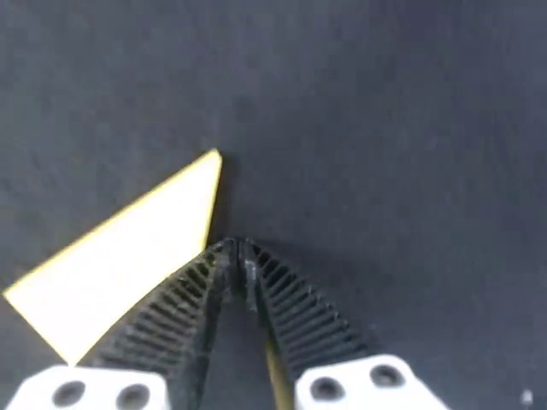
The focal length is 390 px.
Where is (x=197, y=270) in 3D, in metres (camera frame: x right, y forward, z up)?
(-0.020, 0.112, -0.021)

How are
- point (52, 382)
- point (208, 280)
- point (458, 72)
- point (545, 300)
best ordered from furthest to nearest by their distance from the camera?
point (545, 300)
point (458, 72)
point (208, 280)
point (52, 382)

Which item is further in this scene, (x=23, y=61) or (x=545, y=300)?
(x=545, y=300)

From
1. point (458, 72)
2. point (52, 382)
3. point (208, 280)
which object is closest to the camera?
point (52, 382)

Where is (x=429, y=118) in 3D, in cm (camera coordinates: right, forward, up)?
(5.5, 13.3, 2.8)

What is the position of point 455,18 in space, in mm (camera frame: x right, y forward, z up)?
(61, 127, 59)

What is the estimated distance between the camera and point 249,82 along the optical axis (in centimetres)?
12.2

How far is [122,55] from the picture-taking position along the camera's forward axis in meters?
0.115

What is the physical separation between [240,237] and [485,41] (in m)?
0.105

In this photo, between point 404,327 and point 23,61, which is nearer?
point 23,61

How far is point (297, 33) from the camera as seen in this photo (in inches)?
4.71

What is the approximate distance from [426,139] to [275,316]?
0.083 m

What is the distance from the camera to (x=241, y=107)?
124 mm

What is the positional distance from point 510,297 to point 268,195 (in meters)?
0.108

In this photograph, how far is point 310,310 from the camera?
0.312 ft

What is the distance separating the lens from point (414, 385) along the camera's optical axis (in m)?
0.075

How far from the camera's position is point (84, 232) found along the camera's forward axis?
0.125m

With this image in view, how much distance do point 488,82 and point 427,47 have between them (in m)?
0.026

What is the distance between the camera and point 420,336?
154mm

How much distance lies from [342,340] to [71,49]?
10.8 centimetres

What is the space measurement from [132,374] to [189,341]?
0.59 inches

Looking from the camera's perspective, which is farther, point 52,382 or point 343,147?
point 343,147

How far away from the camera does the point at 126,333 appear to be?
0.088 metres
